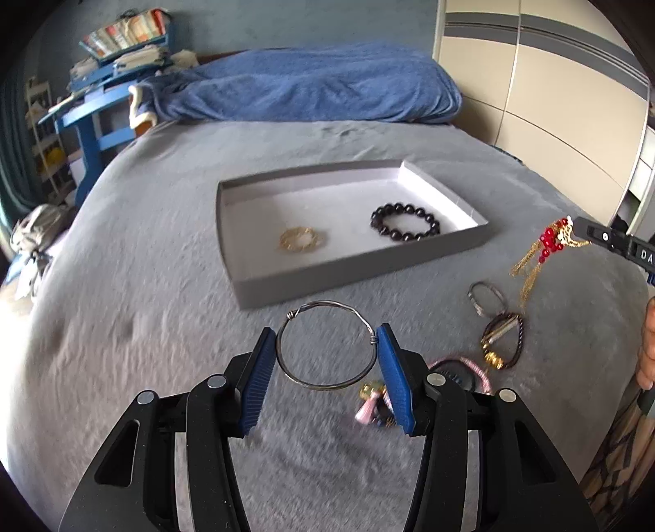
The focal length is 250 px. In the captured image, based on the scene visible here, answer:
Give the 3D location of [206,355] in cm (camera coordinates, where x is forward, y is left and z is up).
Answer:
(16.6, 9.1, -6.3)

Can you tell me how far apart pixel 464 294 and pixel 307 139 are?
1.627 ft

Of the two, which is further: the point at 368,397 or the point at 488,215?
the point at 488,215

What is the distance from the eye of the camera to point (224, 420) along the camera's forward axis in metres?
0.061

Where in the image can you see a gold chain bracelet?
[302, 240]

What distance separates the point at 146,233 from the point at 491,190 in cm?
61.3

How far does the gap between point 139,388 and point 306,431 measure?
0.424ft

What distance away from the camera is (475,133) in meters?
1.310

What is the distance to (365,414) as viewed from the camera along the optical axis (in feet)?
0.451

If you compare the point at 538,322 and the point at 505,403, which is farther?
the point at 538,322

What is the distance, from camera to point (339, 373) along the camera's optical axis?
0.540 ft

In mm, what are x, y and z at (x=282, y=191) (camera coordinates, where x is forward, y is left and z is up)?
(333, 63, 110)

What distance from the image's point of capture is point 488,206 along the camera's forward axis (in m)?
0.371

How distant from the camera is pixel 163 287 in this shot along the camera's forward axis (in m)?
0.208

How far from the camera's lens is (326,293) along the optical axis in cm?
21.6

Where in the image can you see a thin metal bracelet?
(485, 299)

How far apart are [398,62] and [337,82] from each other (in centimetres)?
31.2

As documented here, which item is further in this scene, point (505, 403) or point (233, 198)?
point (233, 198)

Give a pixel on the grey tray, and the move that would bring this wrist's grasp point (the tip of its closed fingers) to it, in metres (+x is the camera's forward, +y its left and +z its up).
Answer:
(360, 274), offset (0.089, -0.029, 0.031)

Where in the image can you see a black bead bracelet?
(404, 223)

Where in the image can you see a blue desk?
(94, 119)

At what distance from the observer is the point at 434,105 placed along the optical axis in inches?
31.39

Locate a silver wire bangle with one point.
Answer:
[326,345]
